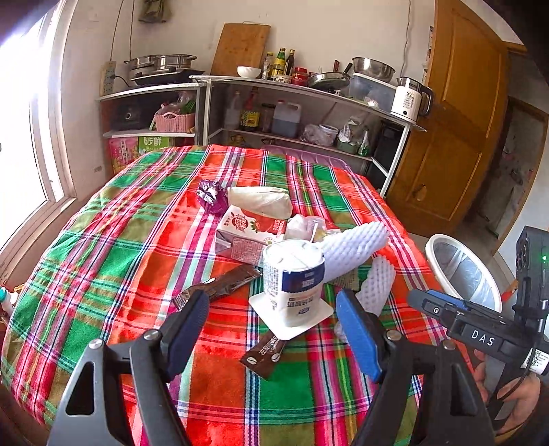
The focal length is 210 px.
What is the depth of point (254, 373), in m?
0.138
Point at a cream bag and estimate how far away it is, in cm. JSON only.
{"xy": [261, 201], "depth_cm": 27.6}
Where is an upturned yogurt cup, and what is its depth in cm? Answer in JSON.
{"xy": [293, 285], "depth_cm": 14.8}
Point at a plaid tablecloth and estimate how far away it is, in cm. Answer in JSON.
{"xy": [113, 261], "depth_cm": 19.2}
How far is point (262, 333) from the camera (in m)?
0.172
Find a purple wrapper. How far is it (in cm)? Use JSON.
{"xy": [211, 196], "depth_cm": 25.6}
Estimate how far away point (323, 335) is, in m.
0.176
